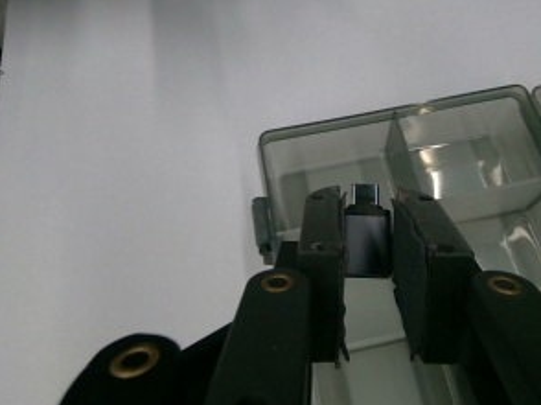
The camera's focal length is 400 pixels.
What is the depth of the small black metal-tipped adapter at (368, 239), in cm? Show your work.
Actual size ≈ 2.1 cm
Endpoints: (368, 185), (368, 277)
Size in the image = 277 - 185 = 92 px
Distance = focal length · actual size / size in the image = 400 · 2.1 / 92 = 9.1 cm
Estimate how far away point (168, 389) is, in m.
0.053
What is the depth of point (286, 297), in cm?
6.2
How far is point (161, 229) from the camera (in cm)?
21.0
